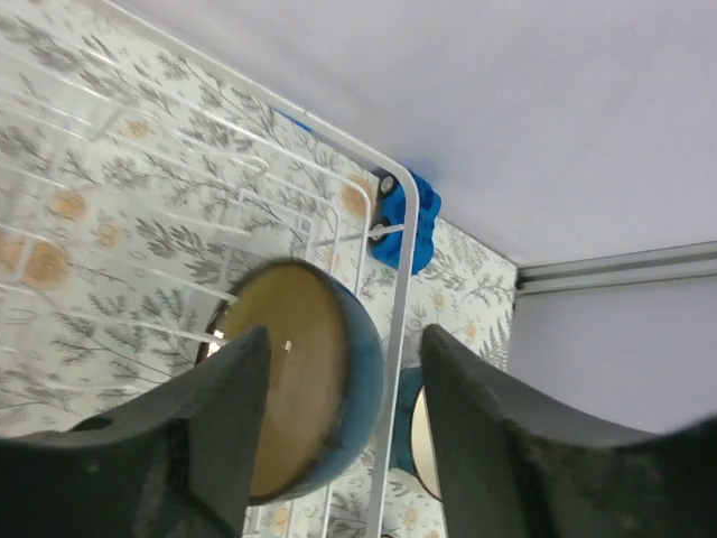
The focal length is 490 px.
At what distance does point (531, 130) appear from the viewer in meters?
0.374

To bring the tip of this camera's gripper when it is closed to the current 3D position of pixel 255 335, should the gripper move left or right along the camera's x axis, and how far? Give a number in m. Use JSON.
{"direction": "left", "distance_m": 0.023}

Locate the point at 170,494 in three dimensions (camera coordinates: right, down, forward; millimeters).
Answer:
(-26, 31, 66)

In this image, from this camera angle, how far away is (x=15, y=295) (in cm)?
26.0

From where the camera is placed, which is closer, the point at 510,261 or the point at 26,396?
the point at 26,396

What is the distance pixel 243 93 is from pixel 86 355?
0.726 feet

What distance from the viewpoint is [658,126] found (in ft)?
1.125

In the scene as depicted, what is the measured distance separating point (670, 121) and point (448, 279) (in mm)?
238

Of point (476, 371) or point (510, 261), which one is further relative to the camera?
point (510, 261)

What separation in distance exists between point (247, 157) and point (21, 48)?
151 millimetres

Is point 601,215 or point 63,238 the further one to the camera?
point 601,215

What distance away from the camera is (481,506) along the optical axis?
0.080 m

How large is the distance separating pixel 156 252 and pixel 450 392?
0.863ft

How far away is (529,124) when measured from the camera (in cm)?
36.9

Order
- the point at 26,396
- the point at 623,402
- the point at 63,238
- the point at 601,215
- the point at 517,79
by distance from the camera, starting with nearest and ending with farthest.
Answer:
the point at 26,396
the point at 63,238
the point at 517,79
the point at 601,215
the point at 623,402

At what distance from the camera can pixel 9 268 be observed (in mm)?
261

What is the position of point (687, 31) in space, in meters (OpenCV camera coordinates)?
(0.180, -0.130, 0.269)

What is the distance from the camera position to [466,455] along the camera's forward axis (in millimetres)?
90

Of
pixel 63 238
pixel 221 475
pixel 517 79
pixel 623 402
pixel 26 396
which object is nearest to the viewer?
pixel 221 475

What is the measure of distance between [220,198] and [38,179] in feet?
0.373

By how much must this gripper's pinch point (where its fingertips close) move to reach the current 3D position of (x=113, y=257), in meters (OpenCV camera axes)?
(-0.146, -0.027, 0.145)

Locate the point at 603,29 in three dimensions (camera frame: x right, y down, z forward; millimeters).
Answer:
(139, -136, 278)

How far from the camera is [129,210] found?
307 millimetres

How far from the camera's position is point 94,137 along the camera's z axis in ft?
0.980

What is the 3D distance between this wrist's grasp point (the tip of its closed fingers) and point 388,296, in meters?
0.300

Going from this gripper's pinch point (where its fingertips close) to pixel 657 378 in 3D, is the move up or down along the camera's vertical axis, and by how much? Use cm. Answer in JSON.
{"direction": "down", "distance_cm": 9.1}

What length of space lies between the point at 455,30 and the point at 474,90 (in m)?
0.054
